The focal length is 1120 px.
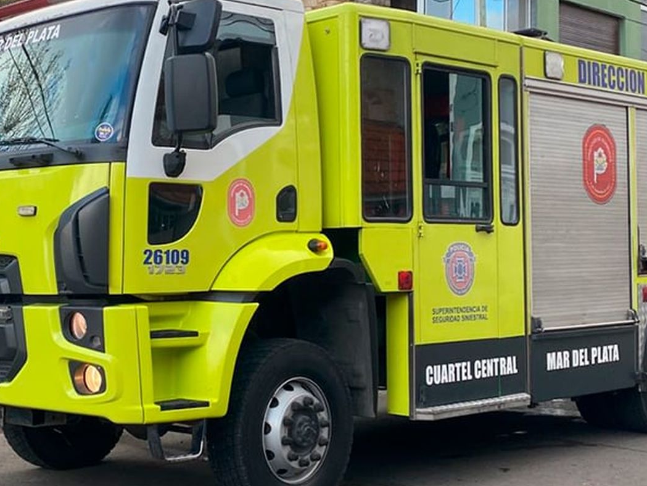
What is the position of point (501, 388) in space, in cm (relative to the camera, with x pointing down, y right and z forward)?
(102, 125, 786)

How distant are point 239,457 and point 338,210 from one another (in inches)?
65.7

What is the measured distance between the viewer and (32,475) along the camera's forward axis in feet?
25.9

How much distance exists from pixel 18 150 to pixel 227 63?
1.30m

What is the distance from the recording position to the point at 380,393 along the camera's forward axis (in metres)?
7.46

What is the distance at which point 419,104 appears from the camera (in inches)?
289

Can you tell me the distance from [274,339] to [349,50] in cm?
185

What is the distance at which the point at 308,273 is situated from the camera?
22.0ft

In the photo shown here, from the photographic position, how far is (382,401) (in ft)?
24.6

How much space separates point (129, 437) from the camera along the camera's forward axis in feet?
31.0

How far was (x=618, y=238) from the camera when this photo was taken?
29.4 feet

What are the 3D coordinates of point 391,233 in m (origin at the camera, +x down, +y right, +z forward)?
(-0.06, 0.43, 7.09)

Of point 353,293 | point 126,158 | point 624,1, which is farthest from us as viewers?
point 624,1

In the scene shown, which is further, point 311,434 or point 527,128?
point 527,128

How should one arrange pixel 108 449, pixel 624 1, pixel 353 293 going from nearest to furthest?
pixel 353 293 < pixel 108 449 < pixel 624 1

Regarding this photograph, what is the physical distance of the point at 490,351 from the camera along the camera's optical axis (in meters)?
7.79

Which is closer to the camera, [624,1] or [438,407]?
[438,407]

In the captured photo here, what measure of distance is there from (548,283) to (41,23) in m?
4.05

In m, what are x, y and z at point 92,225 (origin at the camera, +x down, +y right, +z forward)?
(-0.09, -1.22, 5.86)

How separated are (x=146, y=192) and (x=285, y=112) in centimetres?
118

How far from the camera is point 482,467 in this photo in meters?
8.23

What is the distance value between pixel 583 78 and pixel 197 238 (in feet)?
12.8

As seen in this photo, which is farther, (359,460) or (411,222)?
(359,460)
